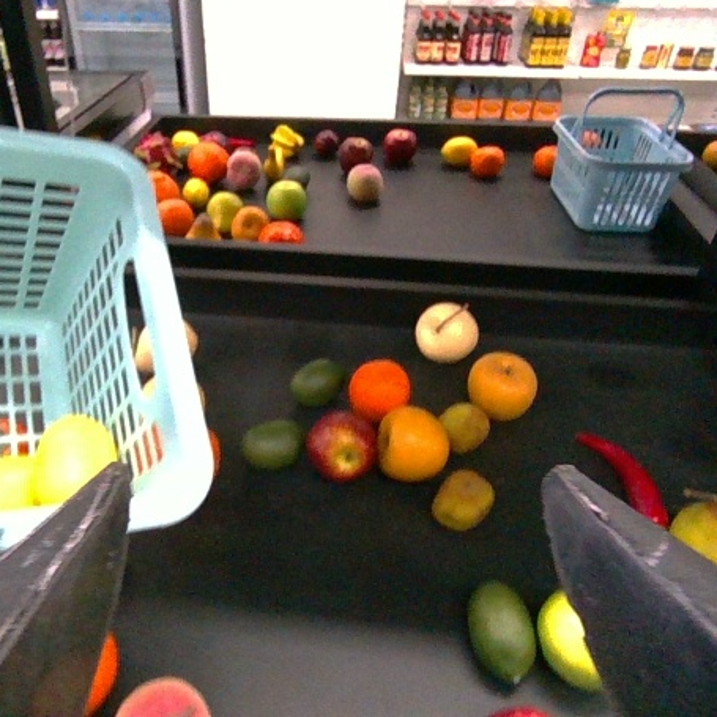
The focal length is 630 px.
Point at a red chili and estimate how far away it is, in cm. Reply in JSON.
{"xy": [624, 468], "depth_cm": 73.7}
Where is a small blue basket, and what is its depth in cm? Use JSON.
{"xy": [621, 167], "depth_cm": 125.7}
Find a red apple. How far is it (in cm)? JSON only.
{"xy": [341, 445], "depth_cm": 70.7}
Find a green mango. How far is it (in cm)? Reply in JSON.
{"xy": [503, 631], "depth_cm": 54.5}
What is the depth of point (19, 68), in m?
0.867
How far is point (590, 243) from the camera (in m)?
1.309
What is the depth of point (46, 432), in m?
0.440
